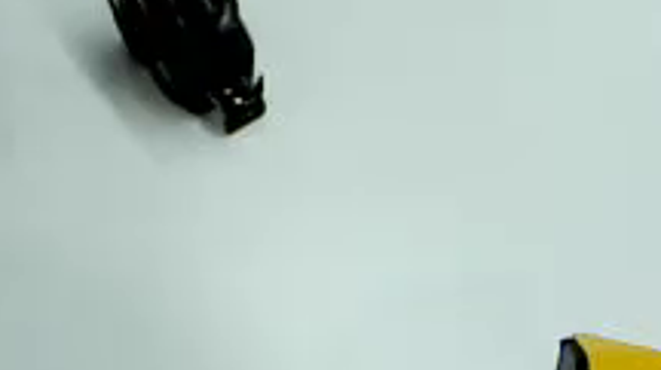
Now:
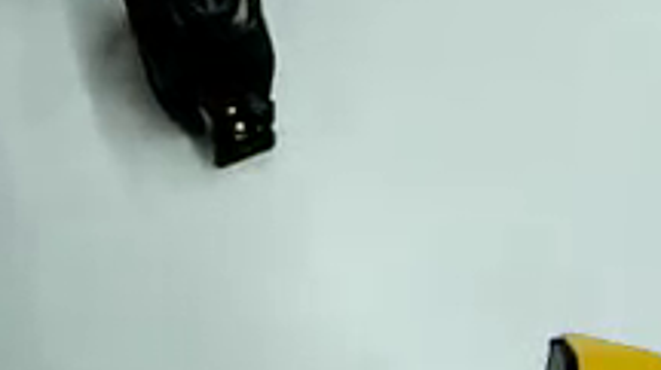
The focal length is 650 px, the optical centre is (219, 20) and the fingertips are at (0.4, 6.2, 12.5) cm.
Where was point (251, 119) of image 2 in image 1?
[246, 94]
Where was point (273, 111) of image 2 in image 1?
[262, 85]
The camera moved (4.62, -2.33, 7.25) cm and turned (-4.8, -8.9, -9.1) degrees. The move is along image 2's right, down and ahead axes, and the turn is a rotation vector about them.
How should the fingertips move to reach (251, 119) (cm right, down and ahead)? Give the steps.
Same point in image 1: (246, 94)
Lens distortion: small
Without the rotation = (246, 94) rotated by (4.8, 8.9, 9.1) degrees = (340, 52)
Disparity in x = 340 - 251 = 89 px
Pixels from centre = 340 - 219 = 121 px
Depth = (focal length * move right - pixels from centre * move ahead) / disparity = (650 * 4.62 - 121 * 7.25) / 89 = (3003 - 877.25) / 89 = 2125.75 / 89 = 23.9 cm
Right of the camera = (x - centre x) * depth / focal length = (251 - 219) * 23.9 / 650 = 1.2 cm
Down from the camera = (y - centre y) * depth / focal length = (119 - 20) * 23.9 / 650 = 3.6 cm
From the fingertips = (right, down, depth) - fingertips = (1.2, 3.6, 23.9) - (0.4, 6.2, 12.5) = (0.8, -2.6, 11.4) cm
Is that point where the fingertips would close? no
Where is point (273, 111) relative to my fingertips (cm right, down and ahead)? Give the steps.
Same point in image 1: (262, 85)
Lens distortion: small
Without the rotation = (262, 85) rotated by (4.8, 8.9, 9.1) degrees = (358, 45)
Disparity in x = 358 - 273 = 85 px
Pixels from centre = 358 - 219 = 139 px
Depth = (focal length * move right - pixels from centre * move ahead) / disparity = (650 * 4.62 - 139 * 7.25) / 85 = (3003 - 1007.75) / 85 = 1995.25 / 85 = 23.5 cm
Right of the camera = (x - centre x) * depth / focal length = (273 - 219) * 23.5 / 650 = 2.0 cm
Down from the camera = (y - centre y) * depth / focal length = (111 - 20) * 23.5 / 650 = 3.3 cm
From the fingertips = (right, down, depth) - fingertips = (2.0, 3.3, 23.5) - (0.4, 6.2, 12.5) = (1.6, -2.9, 11.0) cm
Is that point where the fingertips would close? no
